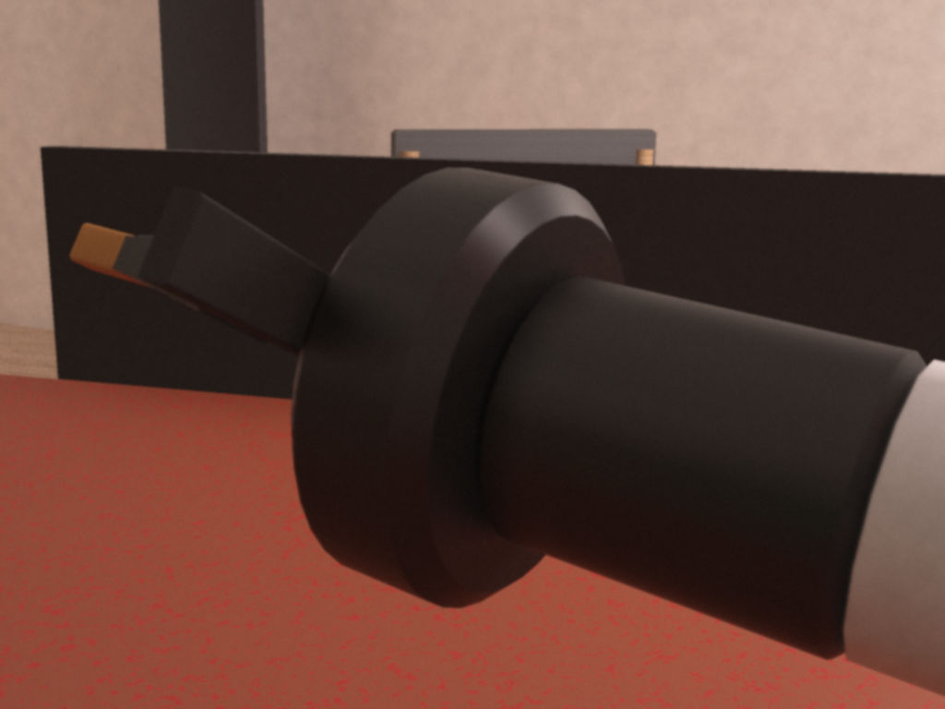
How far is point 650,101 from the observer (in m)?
3.06

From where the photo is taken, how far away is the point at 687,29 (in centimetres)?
297.8

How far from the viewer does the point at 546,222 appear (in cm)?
18.1

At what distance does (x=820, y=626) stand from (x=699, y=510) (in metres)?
0.02

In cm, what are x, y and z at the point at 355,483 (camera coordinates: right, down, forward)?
(-1.8, 2.0, 17.1)

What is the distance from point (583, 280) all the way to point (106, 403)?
28.23 inches

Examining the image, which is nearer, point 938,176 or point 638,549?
point 638,549

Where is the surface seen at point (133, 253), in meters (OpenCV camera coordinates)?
(-0.059, -0.018, 0.193)

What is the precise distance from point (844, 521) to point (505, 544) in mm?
68

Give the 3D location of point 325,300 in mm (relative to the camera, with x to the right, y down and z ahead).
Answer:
(-23, -9, 174)

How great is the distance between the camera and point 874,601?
0.15 metres

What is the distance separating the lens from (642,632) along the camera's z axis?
499mm

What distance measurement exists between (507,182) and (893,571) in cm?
8.7

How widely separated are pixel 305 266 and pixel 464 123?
3186 mm

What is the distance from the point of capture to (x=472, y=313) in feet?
0.55

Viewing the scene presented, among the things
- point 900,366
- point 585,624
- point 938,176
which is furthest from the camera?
point 938,176

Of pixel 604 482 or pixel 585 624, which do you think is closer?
pixel 604 482

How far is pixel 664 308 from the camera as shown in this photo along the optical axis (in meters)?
0.17

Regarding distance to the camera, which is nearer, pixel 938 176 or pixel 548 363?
pixel 548 363

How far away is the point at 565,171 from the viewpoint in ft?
2.87

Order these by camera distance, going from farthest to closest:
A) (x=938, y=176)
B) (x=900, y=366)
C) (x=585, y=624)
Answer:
(x=938, y=176), (x=585, y=624), (x=900, y=366)

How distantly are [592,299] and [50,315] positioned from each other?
423.6cm

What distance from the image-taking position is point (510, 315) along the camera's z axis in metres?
0.18
